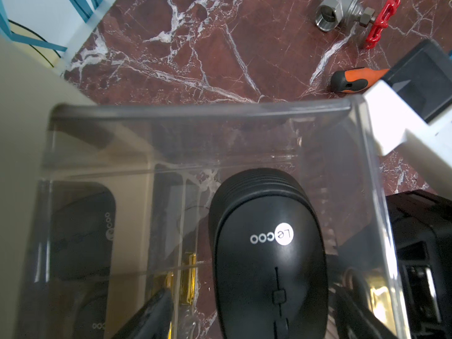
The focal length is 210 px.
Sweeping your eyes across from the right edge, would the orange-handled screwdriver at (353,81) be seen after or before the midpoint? before
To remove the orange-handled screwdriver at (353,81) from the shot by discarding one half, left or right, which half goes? right
